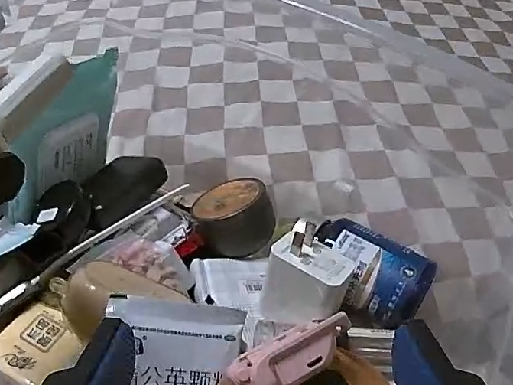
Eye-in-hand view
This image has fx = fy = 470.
> If someone pokes the right side of the medicine sachet at 178,353 from the camera's perspective, does it slide farther or closer with respect to the pink eyelash curler?
farther
> To swap the places of the pink eyelash curler and the green wipes pack, which way in the image must the pink eyelash curler move, right or left?
left
> With pixel columns counted from the left edge, is the green wipes pack's column minus the centre column negative or positive?
negative
> Turn the image a quarter turn anticlockwise: which of the green wipes pack or the tape roll is then nearer the left-hand edge?
the green wipes pack
